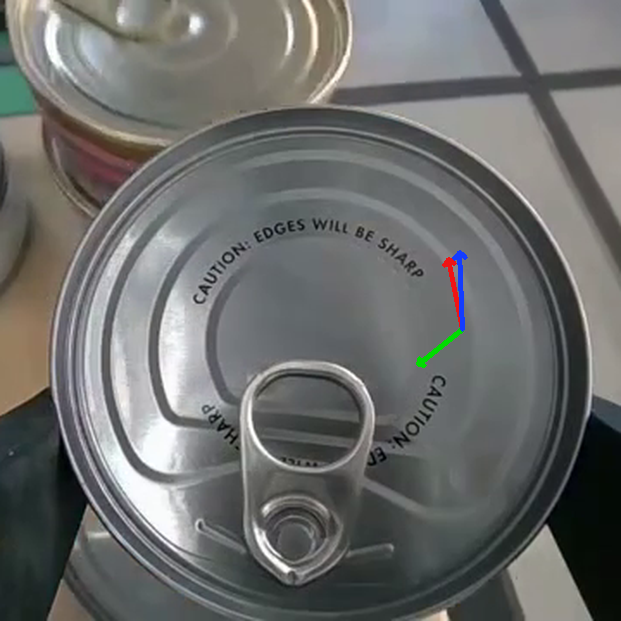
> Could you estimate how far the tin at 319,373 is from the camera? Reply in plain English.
From where the picture was taken, the tin at 319,373 is about 9cm away.
